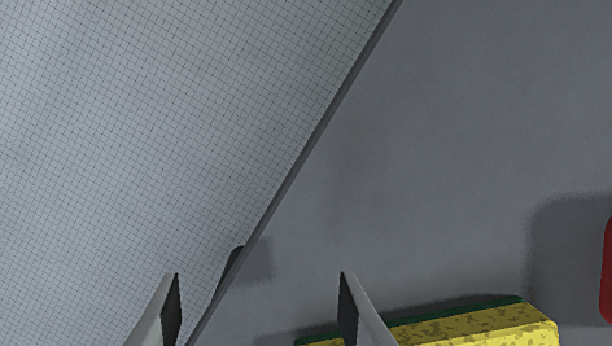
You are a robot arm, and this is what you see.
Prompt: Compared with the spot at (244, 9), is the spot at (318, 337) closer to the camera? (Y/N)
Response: Y

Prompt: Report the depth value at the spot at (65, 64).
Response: 1.049 m

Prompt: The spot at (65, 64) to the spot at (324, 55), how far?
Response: 0.718 m

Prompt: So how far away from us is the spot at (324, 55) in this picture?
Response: 1.094 m

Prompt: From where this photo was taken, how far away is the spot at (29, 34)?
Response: 1.032 m

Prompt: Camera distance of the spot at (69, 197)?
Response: 1.096 m

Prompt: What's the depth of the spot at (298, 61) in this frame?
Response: 1.091 m

